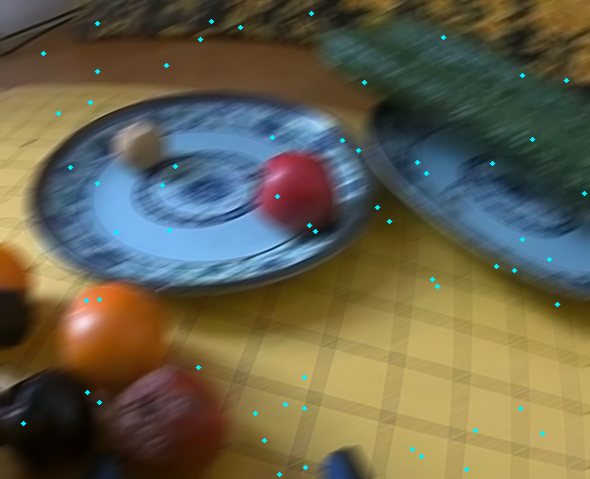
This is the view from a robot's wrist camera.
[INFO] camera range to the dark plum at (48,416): 9.5cm
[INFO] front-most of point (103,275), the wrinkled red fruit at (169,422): the wrinkled red fruit at (169,422)
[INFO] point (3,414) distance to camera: 9.7cm
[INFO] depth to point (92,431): 10.1cm
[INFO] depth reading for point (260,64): 34.2cm
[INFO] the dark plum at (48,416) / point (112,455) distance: 1.9cm
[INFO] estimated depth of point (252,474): 11.4cm
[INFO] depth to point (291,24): 37.6cm
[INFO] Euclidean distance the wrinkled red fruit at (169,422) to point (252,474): 3.3cm
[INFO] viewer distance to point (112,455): 9.4cm
